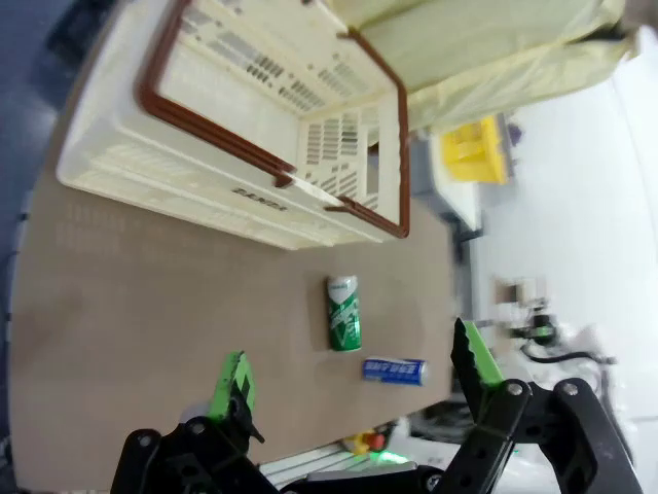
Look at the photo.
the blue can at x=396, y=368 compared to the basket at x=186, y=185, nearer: basket
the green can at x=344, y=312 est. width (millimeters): 56
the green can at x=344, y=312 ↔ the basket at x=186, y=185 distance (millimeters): 387
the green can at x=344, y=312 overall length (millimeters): 130
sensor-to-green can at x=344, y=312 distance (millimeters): 636
